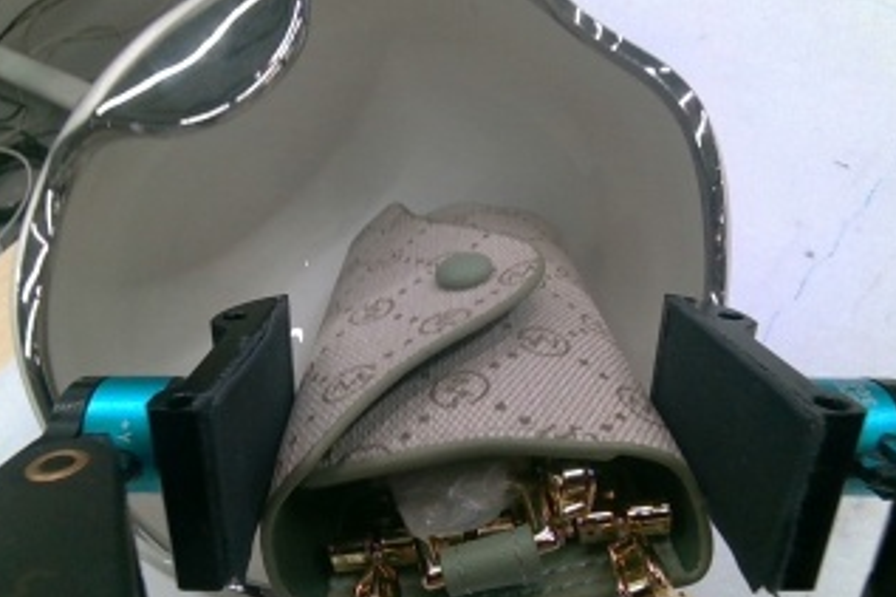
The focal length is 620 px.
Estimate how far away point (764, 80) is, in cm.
22.9
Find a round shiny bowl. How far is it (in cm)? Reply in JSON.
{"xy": [289, 111], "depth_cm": 14.0}
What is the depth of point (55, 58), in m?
1.356
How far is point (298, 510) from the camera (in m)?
0.080
